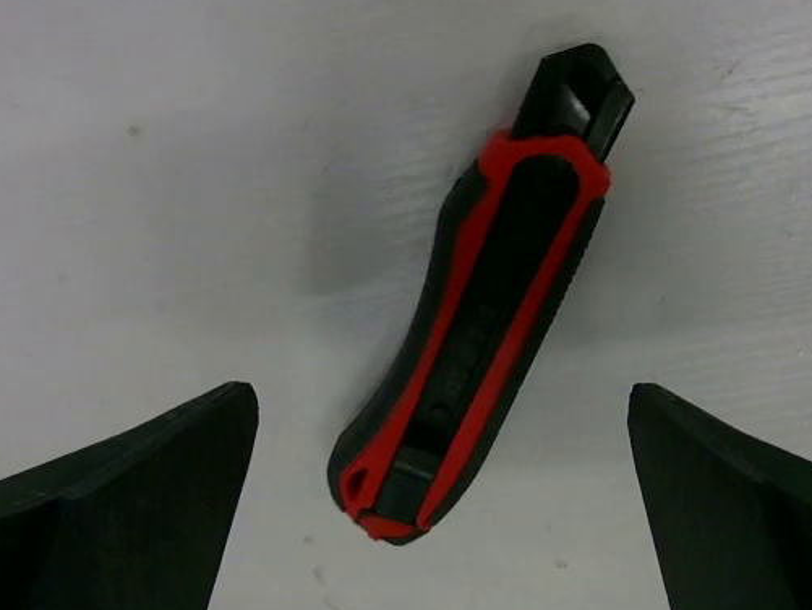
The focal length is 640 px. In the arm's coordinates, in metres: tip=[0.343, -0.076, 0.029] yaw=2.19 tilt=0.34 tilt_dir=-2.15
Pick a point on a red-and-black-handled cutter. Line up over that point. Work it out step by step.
Red-and-black-handled cutter: pixel (485, 320)
Going straight down, the gripper lands at: (448, 361)
Offset right in the picture ≈ 0.009 m
Offset up in the picture ≈ 0.013 m
Picture right, in the arm's axes = (cos(yaw), sin(yaw)) = (cos(2.19), sin(2.19)) = (-0.580, 0.814)
Picture up, in the arm's axes = (-sin(yaw), cos(yaw)) = (-0.814, -0.580)
Move = offset right * picture right + offset up * picture up = 0.009 * (-0.580, 0.814) + 0.013 * (-0.814, -0.580) = (-0.016, 0.000) m
Target = tip + move = (0.343, -0.076) + (-0.016, 0.000) = (0.327, -0.076) m
Length of the move = sqrt((-0.016)^2 + 0.000^2) = 0.016 m
Lined up before the move (within 0.02 m)? 0.016 < 0.02, so yes
